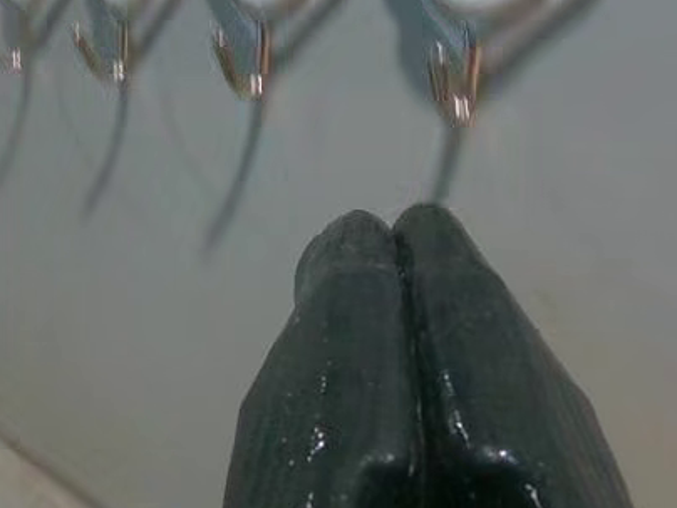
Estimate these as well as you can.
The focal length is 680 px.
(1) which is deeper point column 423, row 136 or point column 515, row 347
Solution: Point column 423, row 136, by depth.
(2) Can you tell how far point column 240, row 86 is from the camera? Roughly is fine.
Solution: It's about 187 mm away.
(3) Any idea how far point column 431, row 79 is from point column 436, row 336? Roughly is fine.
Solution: 98 mm
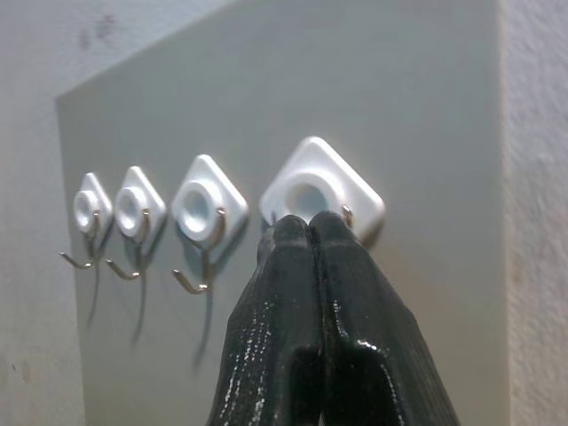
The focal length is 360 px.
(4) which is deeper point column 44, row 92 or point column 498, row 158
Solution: Point column 44, row 92, by depth.
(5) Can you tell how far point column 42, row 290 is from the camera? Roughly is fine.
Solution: It's about 327 mm away.
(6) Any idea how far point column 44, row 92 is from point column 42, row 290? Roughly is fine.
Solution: 175 mm
